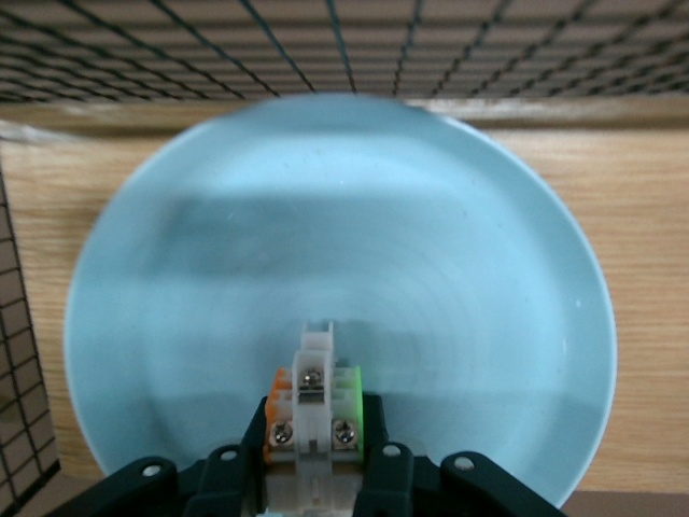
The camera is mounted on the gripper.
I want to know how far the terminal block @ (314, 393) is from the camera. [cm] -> Approx. 12.3 cm.
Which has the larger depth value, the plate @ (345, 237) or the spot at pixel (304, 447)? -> The plate @ (345, 237).
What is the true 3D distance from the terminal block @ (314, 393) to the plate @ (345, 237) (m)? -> Approx. 0.058 m.
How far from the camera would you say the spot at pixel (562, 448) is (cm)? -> Approx. 15.6 cm.
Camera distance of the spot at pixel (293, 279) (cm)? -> Approx. 15.7 cm.
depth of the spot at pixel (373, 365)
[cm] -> Approx. 16.3 cm.
